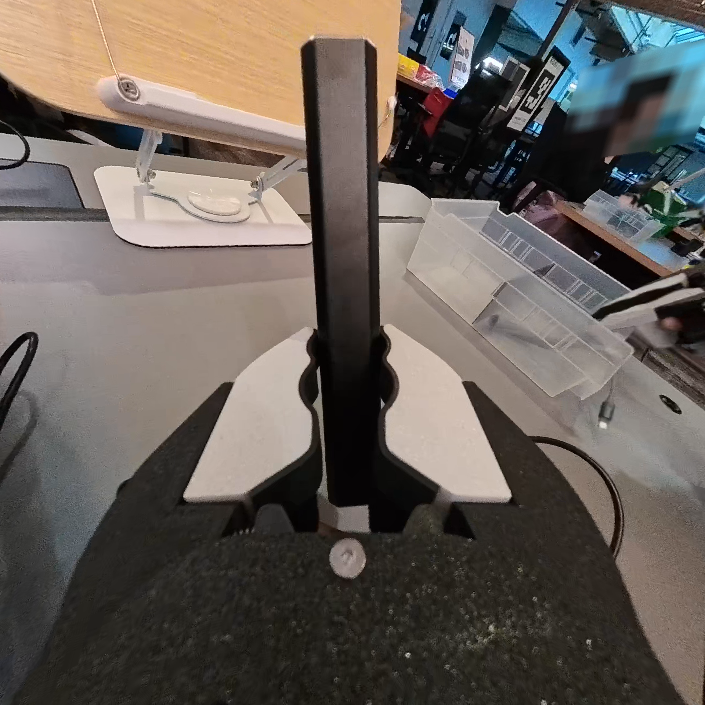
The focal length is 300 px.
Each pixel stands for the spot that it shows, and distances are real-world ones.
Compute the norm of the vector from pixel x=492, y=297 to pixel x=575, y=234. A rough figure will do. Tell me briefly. They're about 71 inches apart.
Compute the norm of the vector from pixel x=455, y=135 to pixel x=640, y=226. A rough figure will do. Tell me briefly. They're about 73 inches apart.
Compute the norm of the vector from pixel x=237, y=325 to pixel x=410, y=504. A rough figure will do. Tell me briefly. They're about 9 inches apart.
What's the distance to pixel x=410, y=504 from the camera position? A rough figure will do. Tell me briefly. Estimated at 3 inches.
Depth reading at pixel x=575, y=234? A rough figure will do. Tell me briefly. Somewhere near 66 inches.
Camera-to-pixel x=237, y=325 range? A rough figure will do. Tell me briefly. It's roughly 11 inches from the lens.
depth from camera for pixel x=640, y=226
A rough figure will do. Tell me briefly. 52 inches or so.
